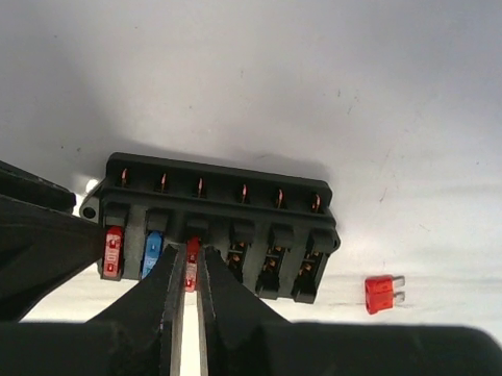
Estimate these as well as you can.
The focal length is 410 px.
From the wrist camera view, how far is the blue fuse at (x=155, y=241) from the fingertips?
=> 0.5 inches
